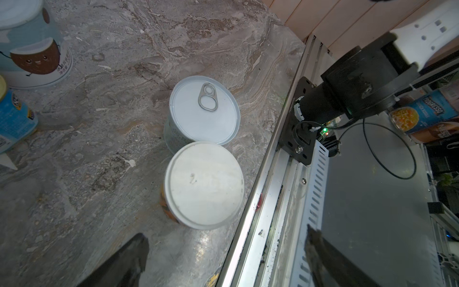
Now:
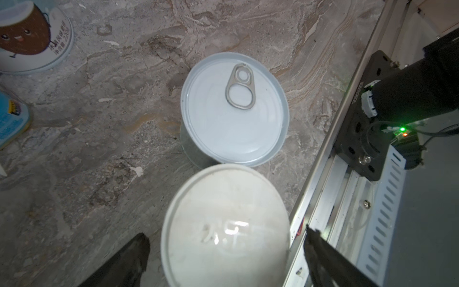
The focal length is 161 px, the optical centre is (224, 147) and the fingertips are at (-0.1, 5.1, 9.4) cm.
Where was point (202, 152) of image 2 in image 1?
[185, 138]
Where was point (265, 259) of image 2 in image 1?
[229, 193]
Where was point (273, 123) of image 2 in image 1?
[231, 120]
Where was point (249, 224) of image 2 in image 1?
[218, 174]
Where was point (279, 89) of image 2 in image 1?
[233, 99]
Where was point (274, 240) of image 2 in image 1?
[233, 183]
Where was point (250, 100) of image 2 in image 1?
[214, 105]
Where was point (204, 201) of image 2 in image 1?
[190, 160]
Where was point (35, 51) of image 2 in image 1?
[46, 72]
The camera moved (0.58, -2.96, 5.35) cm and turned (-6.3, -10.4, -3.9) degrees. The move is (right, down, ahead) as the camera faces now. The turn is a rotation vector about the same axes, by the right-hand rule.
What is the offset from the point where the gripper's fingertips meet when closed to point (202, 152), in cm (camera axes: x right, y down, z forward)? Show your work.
Same point in image 1: (185, 138)
Lens distortion: small
Without the rotation = (185, 138) rotated by (6.3, 10.4, 3.9) degrees = (216, 119)
Shift in y = 119 - 152 = -33 px
Pixels from centre = 119 - 147 = -28 px
Depth = (focal length * move down - pixels from centre * move ahead) / shift = (161 * (-2.96) - (-28) * 5.35) / (-33) = (-476.56 - (-149.8)) / (-33) = -326.76 / (-33) = 9.9 cm
Right of the camera = (x - centre x) * depth / focal length = (202 - 224) * 9.9 / 161 = -1.4 cm
Down from the camera = (y - centre y) * depth / focal length = (152 - 147) * 9.9 / 161 = 0.3 cm
From the fingertips = (right, down, depth) - fingertips = (-1.4, 0.3, 9.9) - (-0.1, 5.1, 9.4) = (-1.3, -4.8, 0.5) cm
Between the fingers? no
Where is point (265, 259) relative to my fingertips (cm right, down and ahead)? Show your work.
Same point in image 1: (229, 193)
Lens distortion: small
Without the rotation = (229, 193) rotated by (6.3, 10.4, 3.9) degrees = (256, 176)
Shift in y = 176 - 259 = -83 px
Pixels from centre = 176 - 147 = 29 px
Depth = (focal length * move down - pixels from centre * move ahead) / shift = (161 * (-2.96) - 29 * 5.35) / (-83) = (-476.56 - 155.15) / (-83) = -631.71 / (-83) = 7.6 cm
Right of the camera: about 1.9 cm
Down from the camera: about 4.9 cm
From the fingertips = (right, down, depth) - fingertips = (1.9, 4.9, 7.6) - (-0.1, 5.1, 9.4) = (2.0, -0.2, -1.8) cm
Between the fingers? yes
